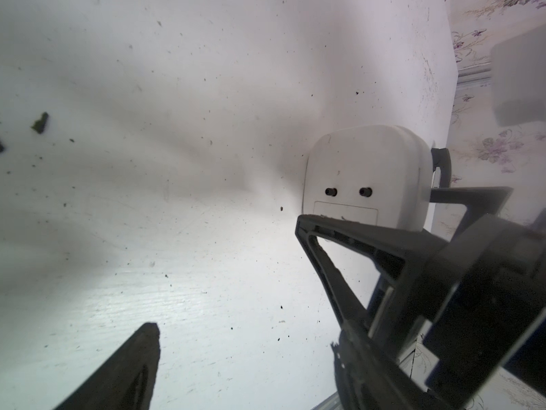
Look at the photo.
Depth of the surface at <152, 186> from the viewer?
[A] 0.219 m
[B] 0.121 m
[B] 0.121 m
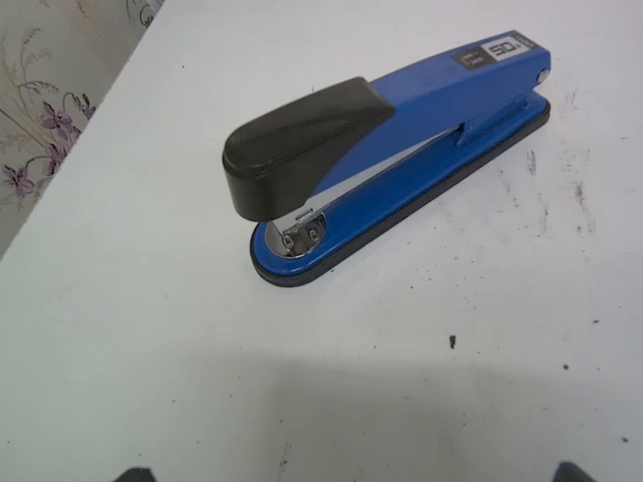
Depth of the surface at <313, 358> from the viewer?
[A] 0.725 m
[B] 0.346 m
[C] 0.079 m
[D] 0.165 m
[D] 0.165 m
